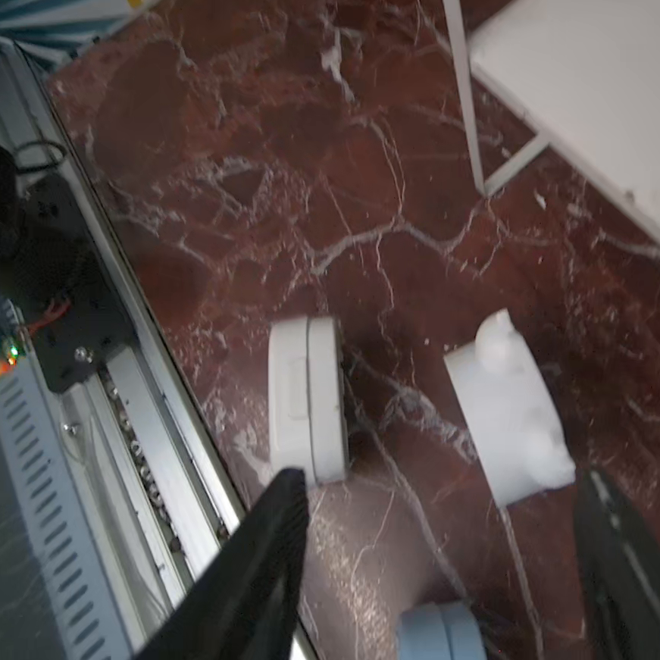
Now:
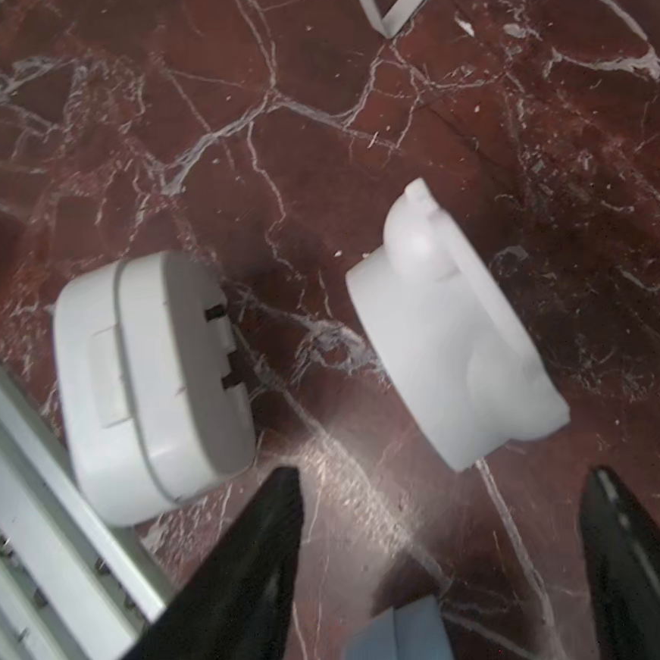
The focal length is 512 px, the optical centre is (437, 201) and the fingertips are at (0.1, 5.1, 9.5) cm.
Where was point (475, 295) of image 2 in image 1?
[533, 390]
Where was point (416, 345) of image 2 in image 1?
[490, 415]
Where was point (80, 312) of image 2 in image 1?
[286, 343]
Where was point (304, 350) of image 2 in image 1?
[392, 406]
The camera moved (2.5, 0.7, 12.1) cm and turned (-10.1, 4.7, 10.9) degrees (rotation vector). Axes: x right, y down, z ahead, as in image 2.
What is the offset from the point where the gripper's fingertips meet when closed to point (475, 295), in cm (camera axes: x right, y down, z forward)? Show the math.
Match in image 1: (533, 390)
Lens distortion: small, but non-square pixels can throw off triangulation
Depth by eye ≈ 15.8 cm
Right of the camera ≈ 1.2 cm
Down from the camera ≈ 2.7 cm
From the fingertips = (right, down, depth) − fingertips = (1.2, 2.7, 15.8) − (0.1, 5.1, 9.5) = (1.1, -2.4, 6.3) cm
Would closing now pinch that exact spot? no
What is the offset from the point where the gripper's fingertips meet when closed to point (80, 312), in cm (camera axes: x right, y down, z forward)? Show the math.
Match in image 1: (286, 343)
Lens distortion: small
Corrected for the turn = (286, 343) rotated by (10.1, -4.7, -10.9) degrees = (267, 282)
Shift in x = 267 − 80 = 187 px
Pixels from centre = 267 − 437 = -170 px
Depth = (focal length × move right − pixels from centre × move ahead) / shift = (512 × 2.5 − (-170) × 12.1) / 187 = (1280 − (-2057)) / 187 = 3337 / 187 = 17.8 cm
Right of the camera ≈ -12.4 cm
Down from the camera ≈ 3.6 cm
From the fingertips = (right, down, depth) − fingertips = (-12.4, 3.6, 17.8) − (0.1, 5.1, 9.5) = (-12.5, -1.5, 8.3) cm
Would closing now pinch that exact spot? no
